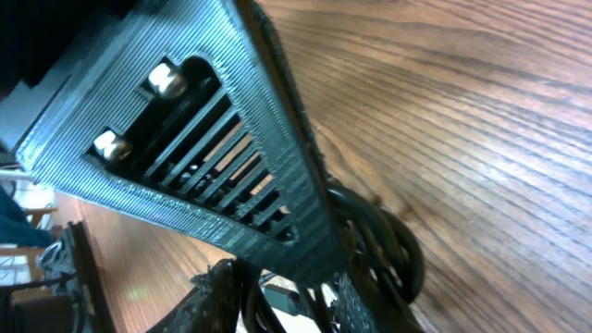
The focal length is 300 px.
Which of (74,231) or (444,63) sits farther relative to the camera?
(74,231)

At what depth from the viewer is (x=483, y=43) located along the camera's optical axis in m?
0.201

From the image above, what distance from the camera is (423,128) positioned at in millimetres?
213

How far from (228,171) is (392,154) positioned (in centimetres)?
17.2

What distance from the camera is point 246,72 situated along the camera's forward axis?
2.52 inches

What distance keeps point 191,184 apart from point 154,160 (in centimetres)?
1.1

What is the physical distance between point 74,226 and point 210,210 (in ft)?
1.739

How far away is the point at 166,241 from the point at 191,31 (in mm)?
342

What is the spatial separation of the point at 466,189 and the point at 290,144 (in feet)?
0.542

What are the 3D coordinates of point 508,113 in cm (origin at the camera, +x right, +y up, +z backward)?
(13.4, 3.2, -18.6)

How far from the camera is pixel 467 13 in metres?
0.210

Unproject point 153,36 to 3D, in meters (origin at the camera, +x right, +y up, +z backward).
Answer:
(-0.029, 0.026, -0.061)

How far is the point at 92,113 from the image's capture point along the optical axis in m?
0.065

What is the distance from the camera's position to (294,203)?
0.075 m

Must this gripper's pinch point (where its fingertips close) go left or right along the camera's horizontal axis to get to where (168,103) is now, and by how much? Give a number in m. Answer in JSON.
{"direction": "left", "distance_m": 0.029}

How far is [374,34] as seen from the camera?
0.248 m

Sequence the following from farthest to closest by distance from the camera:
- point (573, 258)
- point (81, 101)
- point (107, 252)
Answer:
point (107, 252)
point (573, 258)
point (81, 101)

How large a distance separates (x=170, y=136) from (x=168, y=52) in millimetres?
21

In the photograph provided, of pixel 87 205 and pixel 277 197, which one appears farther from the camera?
pixel 87 205

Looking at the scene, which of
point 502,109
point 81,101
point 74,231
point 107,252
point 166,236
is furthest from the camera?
point 74,231

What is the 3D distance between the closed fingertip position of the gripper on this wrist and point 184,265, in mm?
274

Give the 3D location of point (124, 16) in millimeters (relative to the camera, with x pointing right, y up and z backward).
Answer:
(-34, 30, -60)

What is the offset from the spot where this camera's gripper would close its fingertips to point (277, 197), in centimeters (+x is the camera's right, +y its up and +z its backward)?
(-0.4, 2.7, 1.8)

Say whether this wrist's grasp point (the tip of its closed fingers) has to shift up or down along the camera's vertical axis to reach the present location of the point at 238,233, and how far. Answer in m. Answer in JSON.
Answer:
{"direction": "up", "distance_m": 0.017}

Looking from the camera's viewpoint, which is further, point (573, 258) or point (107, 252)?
point (107, 252)

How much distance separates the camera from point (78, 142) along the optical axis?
6.7 cm

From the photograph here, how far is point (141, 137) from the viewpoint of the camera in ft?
0.237
